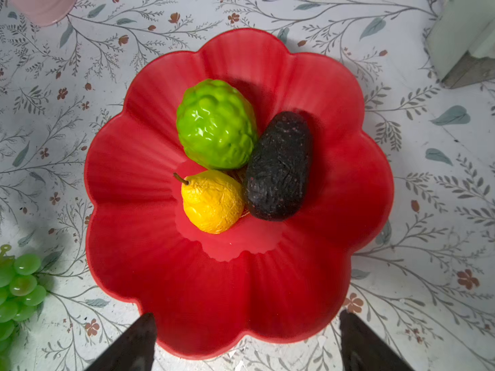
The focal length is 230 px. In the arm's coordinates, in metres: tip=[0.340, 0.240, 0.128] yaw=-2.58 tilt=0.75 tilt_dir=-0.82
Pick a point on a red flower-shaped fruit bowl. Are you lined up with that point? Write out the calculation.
Red flower-shaped fruit bowl: at (257, 281)
Going straight down, the gripper lands at: (266, 296)
Offset right in the image ≈ -0.008 m
Offset up in the image ≈ 0.010 m
Image right, in the arm's axes = (cos(yaw), sin(yaw)) = (cos(-2.58), sin(-2.58)) = (-0.846, -0.533)
Image up, in the arm's axes = (-sin(yaw), cos(yaw)) = (0.533, -0.846)
Move = offset right × image right + offset up × image up = -0.008 × (-0.846, -0.533) + 0.010 × (0.533, -0.846) = (0.012, -0.004) m
Target = tip + move = (0.340, 0.240) + (0.012, -0.004) = (0.352, 0.236) m
Distance to move = √(0.012² + (-0.004)²) = 0.013 m
Lined up (within 0.02 m)? 0.013 < 0.02, so yes
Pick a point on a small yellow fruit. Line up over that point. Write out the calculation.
Small yellow fruit: at (210, 191)
Going straight down, the gripper lands at: (266, 296)
Offset right in the image ≈ -0.039 m
Offset up in the image ≈ 0.074 m
Image right, in the arm's axes = (cos(yaw), sin(yaw)) = (cos(-2.58), sin(-2.58)) = (-0.846, -0.533)
Image up, in the arm's axes = (-sin(yaw), cos(yaw)) = (0.533, -0.846)
Move = offset right × image right + offset up × image up = -0.039 × (-0.846, -0.533) + 0.074 × (0.533, -0.846) = (0.072, -0.042) m
Target = tip + move = (0.340, 0.240) + (0.072, -0.042) = (0.412, 0.198) m
Distance to move = √(0.072² + (-0.042)²) = 0.083 m
Lined up before the move (within 0.02 m)? 0.083 ≥ 0.02, so no
